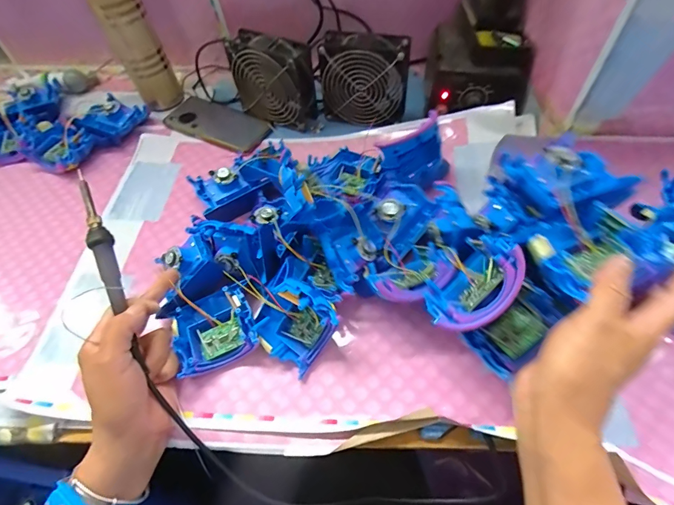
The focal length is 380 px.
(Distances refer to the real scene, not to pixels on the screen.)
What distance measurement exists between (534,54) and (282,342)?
472 mm

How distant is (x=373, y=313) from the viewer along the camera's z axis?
0.417 metres

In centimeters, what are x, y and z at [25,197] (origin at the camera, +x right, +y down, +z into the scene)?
(-44.0, -7.7, 53.8)

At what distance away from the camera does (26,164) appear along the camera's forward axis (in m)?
0.561

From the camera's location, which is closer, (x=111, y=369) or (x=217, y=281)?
(x=111, y=369)

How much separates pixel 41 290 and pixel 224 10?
51.9 cm

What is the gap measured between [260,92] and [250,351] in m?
0.373

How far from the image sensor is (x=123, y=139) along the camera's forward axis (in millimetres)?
585

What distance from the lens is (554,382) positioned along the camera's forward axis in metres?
0.253

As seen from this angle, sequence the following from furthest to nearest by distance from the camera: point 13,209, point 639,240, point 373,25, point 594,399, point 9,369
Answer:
point 373,25 > point 13,209 > point 9,369 > point 639,240 > point 594,399

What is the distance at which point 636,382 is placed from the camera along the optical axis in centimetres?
33.4

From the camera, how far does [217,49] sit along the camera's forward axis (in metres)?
0.666

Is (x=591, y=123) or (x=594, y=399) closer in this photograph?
(x=594, y=399)

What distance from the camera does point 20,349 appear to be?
1.352 ft

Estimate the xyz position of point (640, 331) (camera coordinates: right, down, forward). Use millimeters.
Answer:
(204, 53, 257)

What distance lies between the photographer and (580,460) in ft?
0.779

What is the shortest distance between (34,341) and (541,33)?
27.28 inches

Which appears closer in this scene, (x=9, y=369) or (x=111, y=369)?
(x=111, y=369)

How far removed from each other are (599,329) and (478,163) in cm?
33.1

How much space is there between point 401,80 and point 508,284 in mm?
348

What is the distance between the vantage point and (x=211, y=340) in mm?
390

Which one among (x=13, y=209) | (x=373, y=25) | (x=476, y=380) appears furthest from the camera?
(x=373, y=25)

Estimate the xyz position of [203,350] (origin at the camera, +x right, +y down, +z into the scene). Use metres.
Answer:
(-0.136, 0.100, 0.389)
